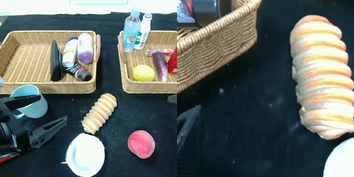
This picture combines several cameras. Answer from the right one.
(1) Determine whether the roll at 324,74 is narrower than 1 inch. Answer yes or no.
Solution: No.
